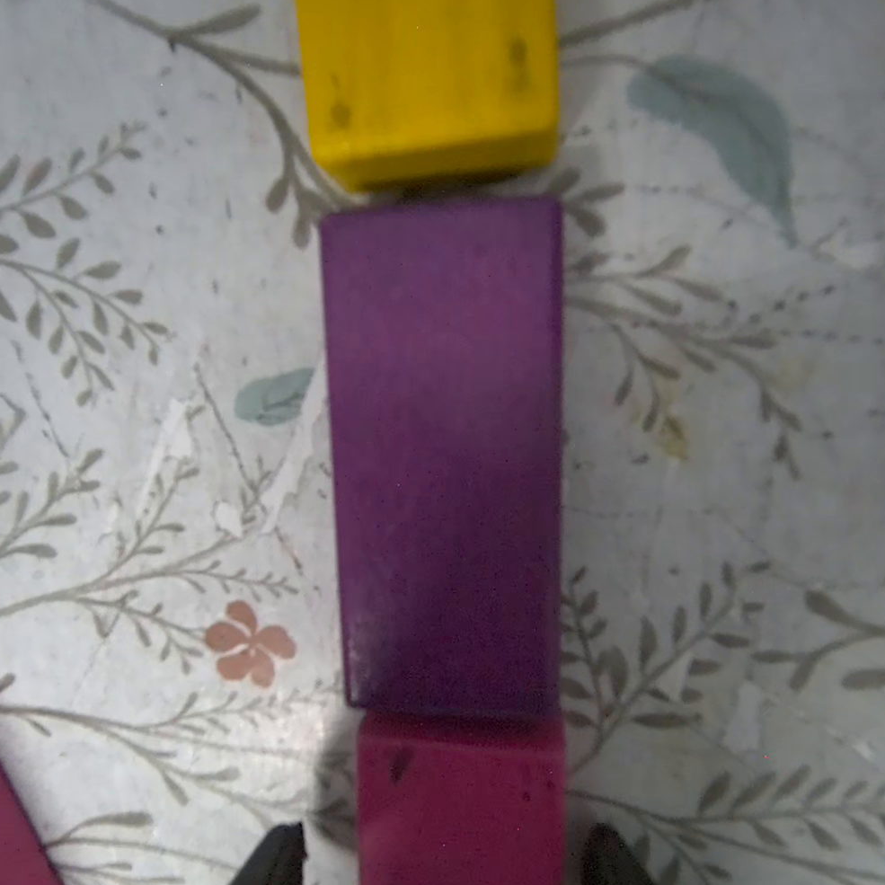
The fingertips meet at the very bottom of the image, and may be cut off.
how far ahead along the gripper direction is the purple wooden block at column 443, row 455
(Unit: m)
0.006 m
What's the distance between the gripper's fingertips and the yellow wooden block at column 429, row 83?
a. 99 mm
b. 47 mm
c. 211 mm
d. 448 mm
a
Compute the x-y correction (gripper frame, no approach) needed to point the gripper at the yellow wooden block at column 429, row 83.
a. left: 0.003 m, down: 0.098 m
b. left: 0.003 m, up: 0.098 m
b
